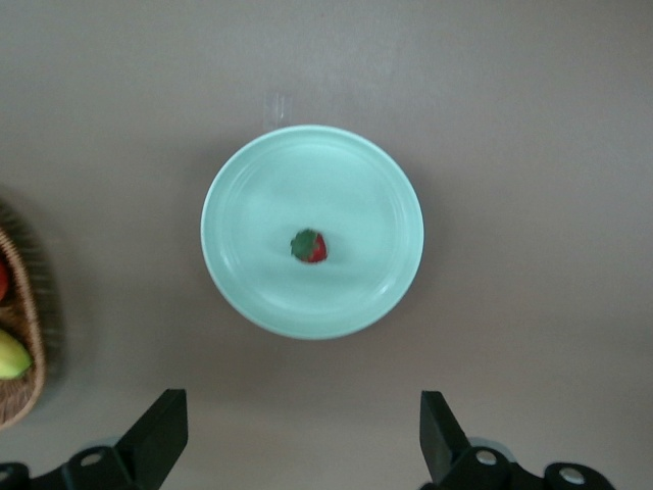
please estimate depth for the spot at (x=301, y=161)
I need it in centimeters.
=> 34.5 centimeters
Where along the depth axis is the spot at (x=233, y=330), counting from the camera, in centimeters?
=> 40.9 centimeters
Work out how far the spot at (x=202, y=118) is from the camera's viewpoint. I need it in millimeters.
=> 341 millimeters
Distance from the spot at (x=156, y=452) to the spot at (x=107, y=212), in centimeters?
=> 30.4 centimeters
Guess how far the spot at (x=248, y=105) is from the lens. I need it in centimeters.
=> 33.8 centimeters
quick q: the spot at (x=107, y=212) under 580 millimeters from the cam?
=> Yes
